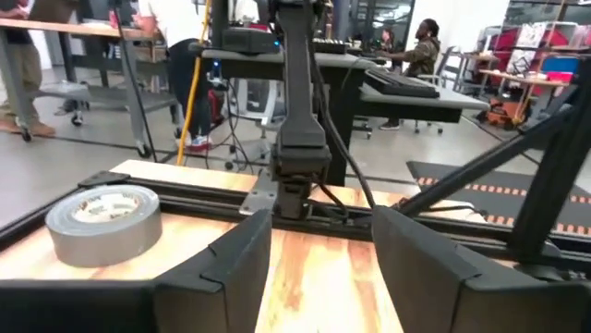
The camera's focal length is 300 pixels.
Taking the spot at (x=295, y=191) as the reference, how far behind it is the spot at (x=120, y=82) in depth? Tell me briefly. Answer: 2.82m, approximately.
